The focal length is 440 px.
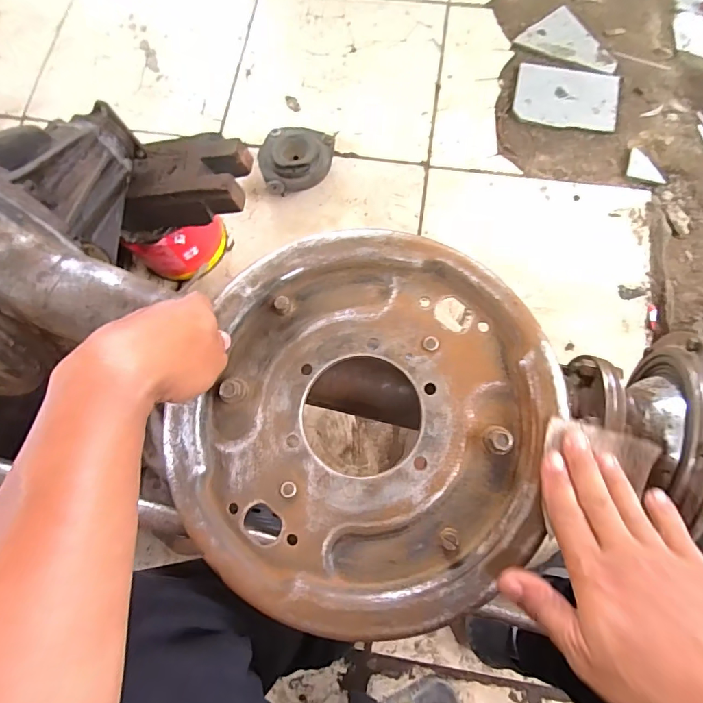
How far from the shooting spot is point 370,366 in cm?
37.6

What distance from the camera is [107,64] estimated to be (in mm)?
894

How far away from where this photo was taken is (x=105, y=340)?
0.786 feet

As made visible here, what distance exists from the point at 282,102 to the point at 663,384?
80.8 centimetres

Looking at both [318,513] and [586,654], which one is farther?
[318,513]

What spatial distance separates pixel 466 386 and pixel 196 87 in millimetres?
869

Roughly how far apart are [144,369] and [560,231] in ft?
2.437

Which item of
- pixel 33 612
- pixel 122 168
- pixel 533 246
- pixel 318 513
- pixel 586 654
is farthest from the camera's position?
pixel 533 246

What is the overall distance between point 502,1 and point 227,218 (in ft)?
2.367

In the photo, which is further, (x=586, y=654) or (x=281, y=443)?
(x=281, y=443)

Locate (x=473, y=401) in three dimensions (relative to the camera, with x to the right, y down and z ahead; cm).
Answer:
(9.5, 3.9, 34.3)

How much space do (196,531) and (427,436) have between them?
0.183 metres

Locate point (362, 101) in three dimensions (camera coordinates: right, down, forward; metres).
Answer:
(0.021, -0.483, 0.853)

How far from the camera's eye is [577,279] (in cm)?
74.3

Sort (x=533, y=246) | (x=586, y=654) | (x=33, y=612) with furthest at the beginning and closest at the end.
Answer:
(x=533, y=246)
(x=586, y=654)
(x=33, y=612)

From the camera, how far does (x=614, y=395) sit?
0.346 meters

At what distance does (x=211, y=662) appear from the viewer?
0.874 ft

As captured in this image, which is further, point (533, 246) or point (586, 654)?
point (533, 246)

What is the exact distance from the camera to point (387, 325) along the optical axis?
359mm

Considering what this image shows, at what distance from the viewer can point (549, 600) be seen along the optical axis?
0.866ft

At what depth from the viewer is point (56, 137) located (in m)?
0.494

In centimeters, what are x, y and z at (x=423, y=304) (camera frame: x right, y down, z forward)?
(5.9, -3.8, 35.9)

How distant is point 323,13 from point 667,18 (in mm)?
698
